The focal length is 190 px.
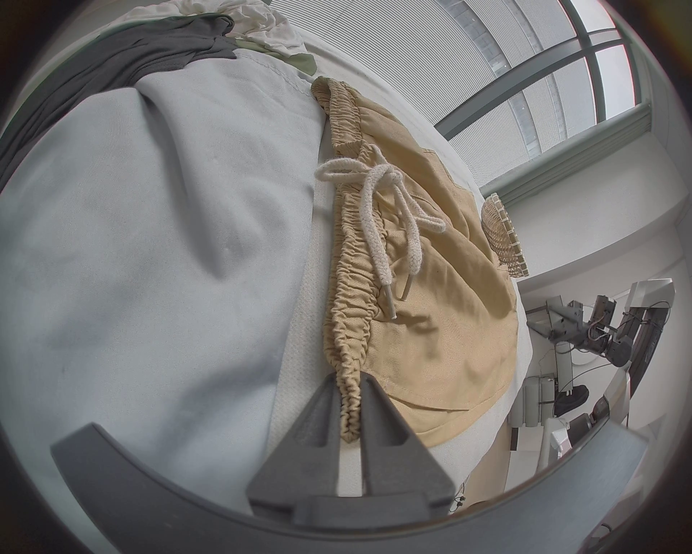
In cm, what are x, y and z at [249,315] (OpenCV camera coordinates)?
(-3.4, 1.3, 6.1)

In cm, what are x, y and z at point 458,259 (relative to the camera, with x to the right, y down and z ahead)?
(12.2, -1.9, 18.2)

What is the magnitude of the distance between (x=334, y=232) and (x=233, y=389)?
0.298 ft

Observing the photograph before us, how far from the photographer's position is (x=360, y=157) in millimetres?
114

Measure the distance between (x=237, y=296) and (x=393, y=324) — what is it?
0.272 ft

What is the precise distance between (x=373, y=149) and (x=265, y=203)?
90 millimetres

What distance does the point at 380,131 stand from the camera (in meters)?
0.146

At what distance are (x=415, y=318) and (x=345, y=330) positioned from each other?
60mm

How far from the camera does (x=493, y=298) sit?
0.230 metres

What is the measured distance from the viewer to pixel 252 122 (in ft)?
0.276

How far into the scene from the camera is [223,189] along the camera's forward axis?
0.065 metres

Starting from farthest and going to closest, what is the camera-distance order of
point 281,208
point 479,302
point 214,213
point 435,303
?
1. point 479,302
2. point 435,303
3. point 281,208
4. point 214,213

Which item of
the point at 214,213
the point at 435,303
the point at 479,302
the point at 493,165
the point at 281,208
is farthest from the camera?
the point at 493,165

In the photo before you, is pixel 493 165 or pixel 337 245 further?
pixel 493 165

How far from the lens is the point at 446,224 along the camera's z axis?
0.171 metres

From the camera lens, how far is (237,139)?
7.2cm

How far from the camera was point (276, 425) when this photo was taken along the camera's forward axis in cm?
6.3

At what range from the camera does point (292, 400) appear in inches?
2.81

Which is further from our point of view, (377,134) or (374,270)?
(377,134)

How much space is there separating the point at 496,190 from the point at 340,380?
2033mm

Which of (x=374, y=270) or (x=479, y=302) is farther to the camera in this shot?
(x=479, y=302)

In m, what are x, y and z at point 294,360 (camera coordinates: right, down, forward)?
(-0.023, 0.038, 0.079)

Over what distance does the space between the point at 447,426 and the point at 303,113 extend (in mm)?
297
